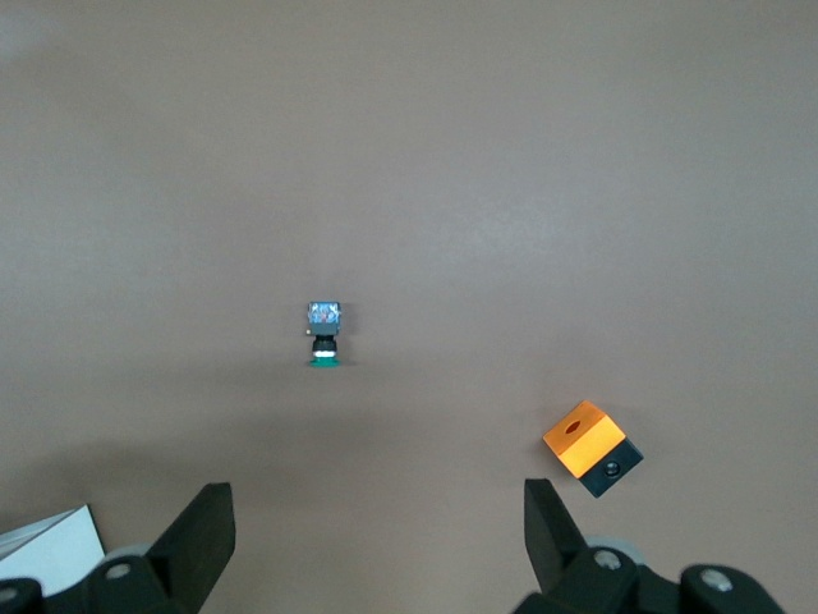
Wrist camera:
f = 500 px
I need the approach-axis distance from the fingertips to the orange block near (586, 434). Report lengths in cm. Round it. About 37 cm
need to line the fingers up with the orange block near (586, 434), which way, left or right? Right
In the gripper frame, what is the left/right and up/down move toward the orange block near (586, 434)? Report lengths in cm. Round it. Right by 21 cm, then down by 12 cm
